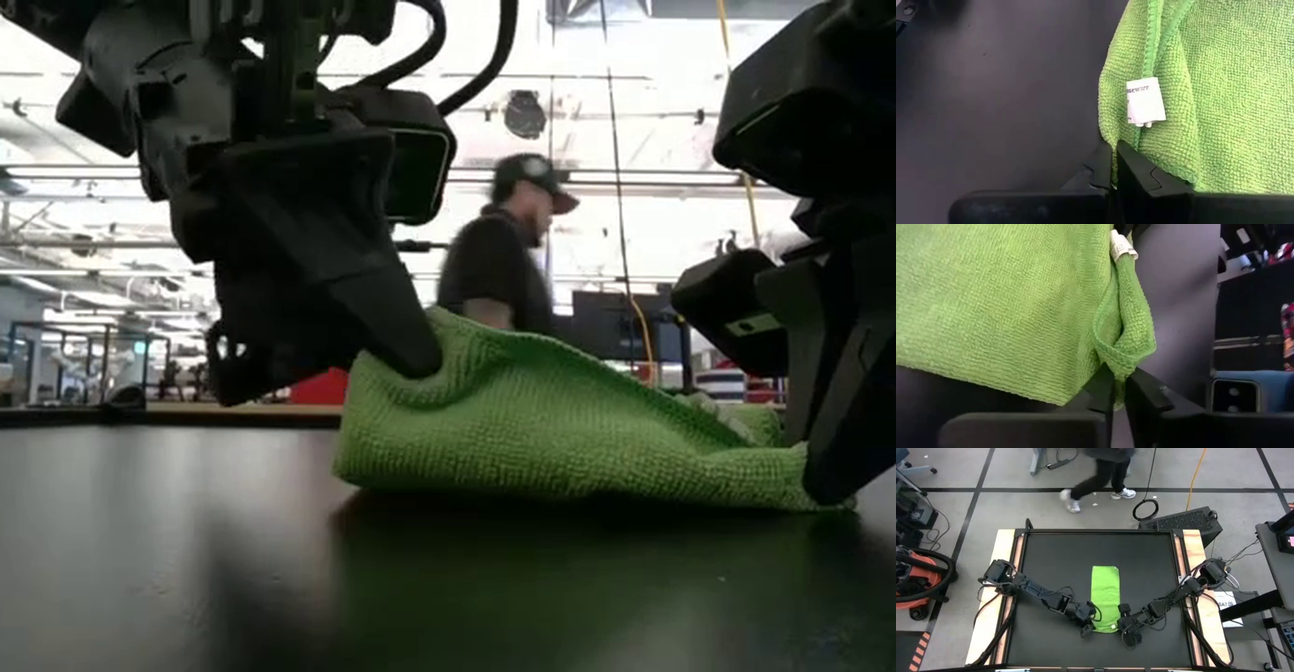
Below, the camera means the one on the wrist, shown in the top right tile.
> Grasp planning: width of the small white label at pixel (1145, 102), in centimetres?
The real width of the small white label at pixel (1145, 102) is roughly 1.8 cm.
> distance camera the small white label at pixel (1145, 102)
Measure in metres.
The range from the camera to the small white label at pixel (1145, 102) is 0.102 m.
